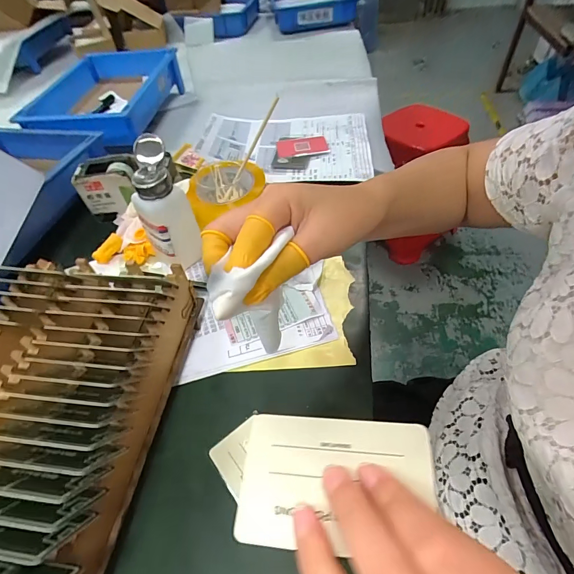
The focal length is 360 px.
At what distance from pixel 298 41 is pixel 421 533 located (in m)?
1.12

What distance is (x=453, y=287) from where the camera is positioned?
1.33m

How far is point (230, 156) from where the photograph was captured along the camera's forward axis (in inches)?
23.06

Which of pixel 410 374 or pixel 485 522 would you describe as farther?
pixel 410 374

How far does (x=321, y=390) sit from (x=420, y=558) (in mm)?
239

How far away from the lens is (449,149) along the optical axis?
0.37m

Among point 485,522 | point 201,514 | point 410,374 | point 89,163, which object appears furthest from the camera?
point 410,374

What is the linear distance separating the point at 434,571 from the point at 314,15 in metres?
1.06

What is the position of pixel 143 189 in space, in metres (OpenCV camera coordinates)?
(-0.153, -0.104, 0.381)

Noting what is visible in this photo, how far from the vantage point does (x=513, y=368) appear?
0.924ft

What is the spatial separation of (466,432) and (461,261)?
3.701ft

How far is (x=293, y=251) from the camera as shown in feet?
0.76

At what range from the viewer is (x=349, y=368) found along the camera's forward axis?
362mm

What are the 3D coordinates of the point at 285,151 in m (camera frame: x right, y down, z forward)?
(-0.003, -0.233, 0.615)

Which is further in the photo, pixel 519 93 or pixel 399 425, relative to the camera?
pixel 519 93

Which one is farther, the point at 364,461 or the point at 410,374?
the point at 410,374

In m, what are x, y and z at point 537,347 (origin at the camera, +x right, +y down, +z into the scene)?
(0.183, 0.044, 0.260)

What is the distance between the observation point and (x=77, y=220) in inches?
20.58

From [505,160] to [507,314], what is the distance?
3.616 ft

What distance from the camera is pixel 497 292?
1.30 m

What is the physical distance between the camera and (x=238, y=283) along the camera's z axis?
0.668 ft

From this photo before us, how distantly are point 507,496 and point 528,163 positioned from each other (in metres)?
0.28

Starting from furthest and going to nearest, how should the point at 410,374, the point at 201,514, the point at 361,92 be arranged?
the point at 410,374 > the point at 361,92 > the point at 201,514
